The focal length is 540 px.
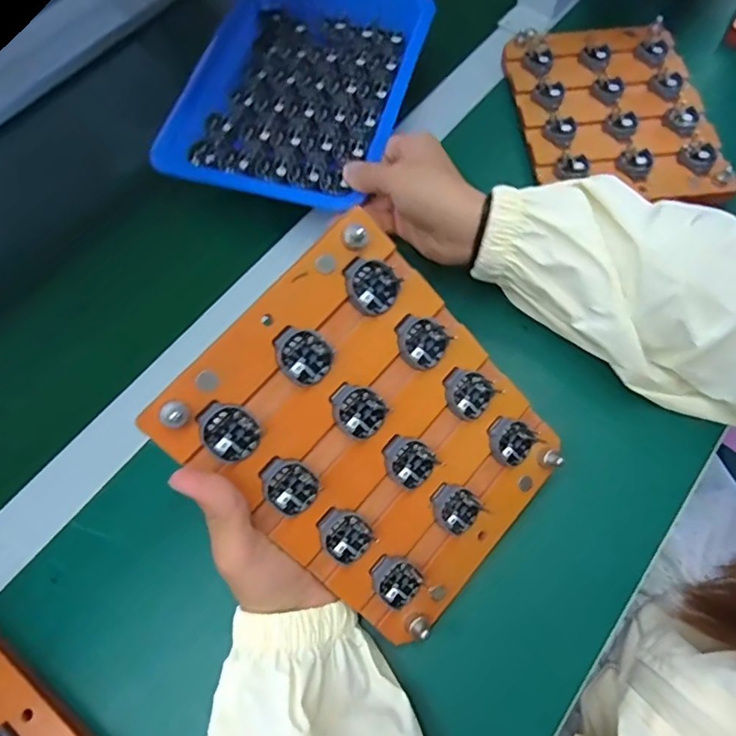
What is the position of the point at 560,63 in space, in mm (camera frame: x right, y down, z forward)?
(168, -264, 468)

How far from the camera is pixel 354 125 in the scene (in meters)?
0.42

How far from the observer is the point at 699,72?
1.674ft

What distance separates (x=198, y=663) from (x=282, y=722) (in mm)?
109

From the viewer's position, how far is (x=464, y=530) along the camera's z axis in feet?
0.98

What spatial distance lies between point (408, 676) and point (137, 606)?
16.7 cm

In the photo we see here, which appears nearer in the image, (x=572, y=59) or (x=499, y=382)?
(x=499, y=382)

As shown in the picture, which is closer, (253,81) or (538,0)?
(253,81)

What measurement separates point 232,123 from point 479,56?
250mm

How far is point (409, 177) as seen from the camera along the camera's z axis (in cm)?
35.3

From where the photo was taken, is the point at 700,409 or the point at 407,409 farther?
the point at 700,409

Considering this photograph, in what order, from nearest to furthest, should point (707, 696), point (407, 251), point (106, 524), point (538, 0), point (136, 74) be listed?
point (707, 696)
point (106, 524)
point (407, 251)
point (538, 0)
point (136, 74)

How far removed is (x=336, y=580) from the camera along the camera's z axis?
0.28 m

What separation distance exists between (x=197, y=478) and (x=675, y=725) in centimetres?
22.3

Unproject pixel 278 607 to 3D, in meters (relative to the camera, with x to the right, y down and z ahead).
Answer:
(-0.044, 0.118, 0.264)

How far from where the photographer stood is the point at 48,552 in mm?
331

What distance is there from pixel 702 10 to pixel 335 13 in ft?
1.11

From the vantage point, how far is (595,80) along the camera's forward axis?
0.45 m

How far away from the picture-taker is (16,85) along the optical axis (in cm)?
115.8

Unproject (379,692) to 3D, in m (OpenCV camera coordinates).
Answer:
(0.006, 0.168, 0.275)

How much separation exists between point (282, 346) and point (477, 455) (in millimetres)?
126

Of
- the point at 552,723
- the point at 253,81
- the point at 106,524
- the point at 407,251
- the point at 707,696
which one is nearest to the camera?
the point at 707,696

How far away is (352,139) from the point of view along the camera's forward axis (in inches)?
16.55
